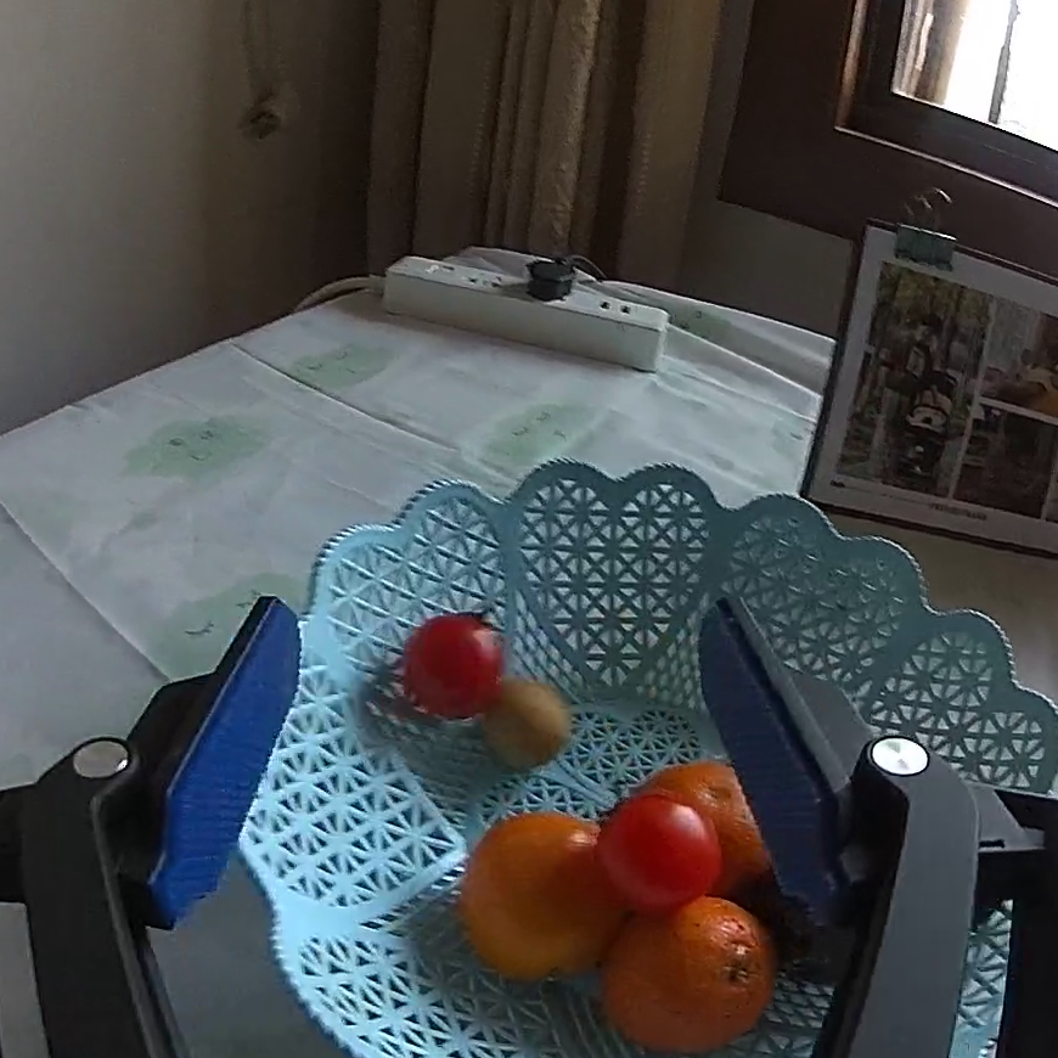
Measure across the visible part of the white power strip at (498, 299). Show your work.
True size ≈ 18.6 cm
Opposite edges: (385, 274), (664, 337)
Size in the image = √((664 − 385)² + (337 − 274)²) = 286 px
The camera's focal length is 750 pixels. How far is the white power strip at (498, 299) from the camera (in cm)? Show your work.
Distance = focal length × true size / size in the image = 750 × 18.6 / 286 = 48.8 cm
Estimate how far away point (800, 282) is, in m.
0.789
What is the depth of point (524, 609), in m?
0.231
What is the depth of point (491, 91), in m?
0.728
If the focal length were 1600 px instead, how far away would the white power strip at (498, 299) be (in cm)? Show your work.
Distance = focal length × true size / size in the image = 1600 × 18.6 / 286 = 104.1 cm
